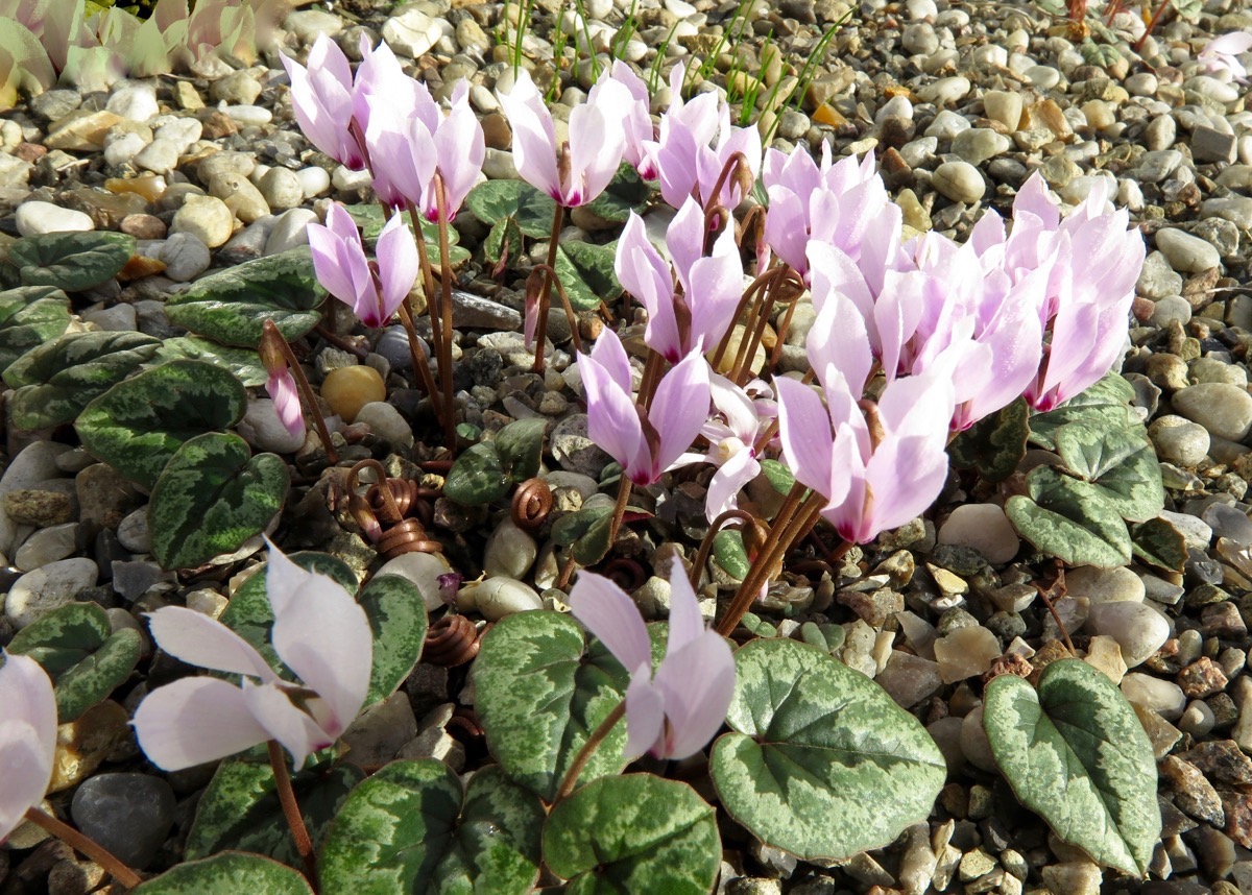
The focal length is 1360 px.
Along the camera's viewing axis, the green leaf near (820,755) is 25.2cm out.
Comparing the flower petal near (195,722) and the curled flower stem near (547,288), the smaller distance from the camera belongs to the flower petal.
Relative to the camera, the pebble near (125,815) sits at a depth of 25.9cm.
From the look of it, the pink flower near (262,693) is 18.9cm from the camera.
Relative to the camera, the surface at (580,715) sits at a depth of 24.8cm.
The surface at (907,419) lies at roughly 21.0cm from the camera.
Out of the surface at (111,532) and the pale pink petal near (320,636), the one further from the camera is the surface at (111,532).
Looking through the camera, the surface at (1196,550) is about 34.5cm away.
